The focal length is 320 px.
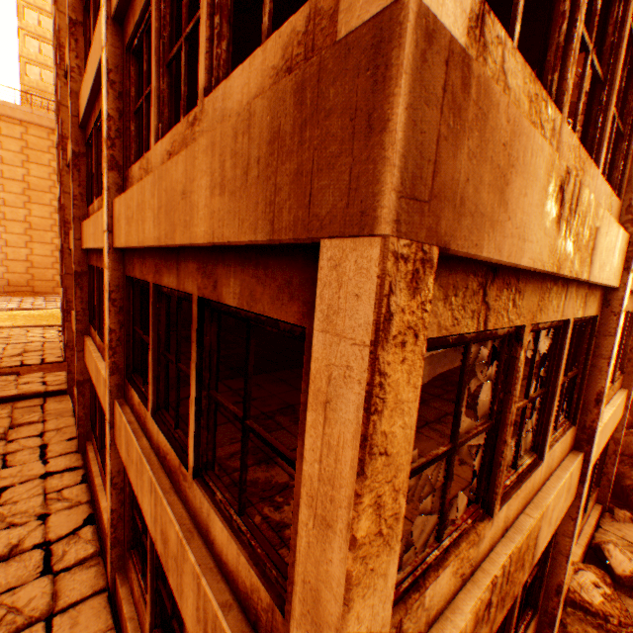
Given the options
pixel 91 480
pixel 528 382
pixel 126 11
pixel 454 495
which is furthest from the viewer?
pixel 91 480

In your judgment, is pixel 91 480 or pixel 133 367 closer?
pixel 133 367

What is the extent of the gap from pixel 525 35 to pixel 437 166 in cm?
518

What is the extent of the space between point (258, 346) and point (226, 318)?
4.92 m

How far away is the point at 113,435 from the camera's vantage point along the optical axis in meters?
5.02

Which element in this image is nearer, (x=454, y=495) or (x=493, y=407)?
(x=493, y=407)

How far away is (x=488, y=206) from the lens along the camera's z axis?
1369 mm

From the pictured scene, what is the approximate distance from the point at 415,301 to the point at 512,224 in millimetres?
867

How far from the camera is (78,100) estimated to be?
7.88 m

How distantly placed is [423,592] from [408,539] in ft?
3.24

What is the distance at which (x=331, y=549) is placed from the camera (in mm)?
1193

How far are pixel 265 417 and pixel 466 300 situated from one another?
12.9 ft

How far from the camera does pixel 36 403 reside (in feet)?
38.7

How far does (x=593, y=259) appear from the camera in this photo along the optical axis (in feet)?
9.62

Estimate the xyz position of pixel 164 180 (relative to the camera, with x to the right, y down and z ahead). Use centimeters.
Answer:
(-127, -114, 264)

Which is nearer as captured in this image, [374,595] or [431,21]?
[431,21]

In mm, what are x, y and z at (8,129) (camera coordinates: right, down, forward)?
(-30253, -18404, 31078)

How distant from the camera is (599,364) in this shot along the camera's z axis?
14.2 feet

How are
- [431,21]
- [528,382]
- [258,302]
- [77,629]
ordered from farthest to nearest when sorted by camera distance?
[77,629]
[528,382]
[258,302]
[431,21]

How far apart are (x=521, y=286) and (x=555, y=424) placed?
9.50 ft

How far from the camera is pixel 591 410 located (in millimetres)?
4395

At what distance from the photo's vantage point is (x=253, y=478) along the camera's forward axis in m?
3.45

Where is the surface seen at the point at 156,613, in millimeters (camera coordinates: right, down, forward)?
(-2076, 3863, 4113)
